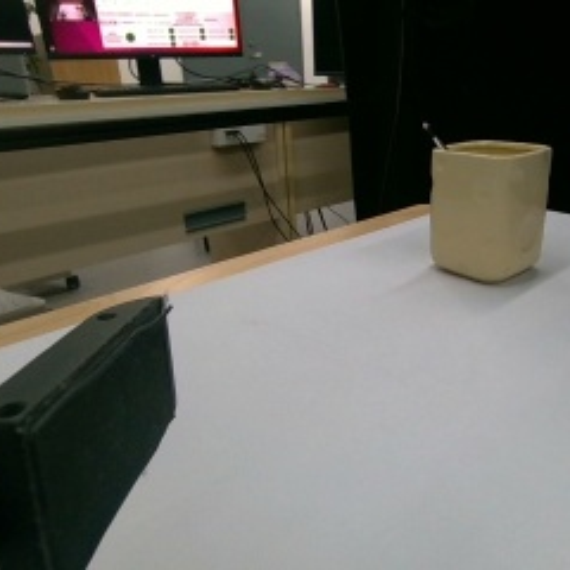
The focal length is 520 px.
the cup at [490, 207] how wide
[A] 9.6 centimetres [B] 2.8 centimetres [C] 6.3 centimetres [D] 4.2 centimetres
A

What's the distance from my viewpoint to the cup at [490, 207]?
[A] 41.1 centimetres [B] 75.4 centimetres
A

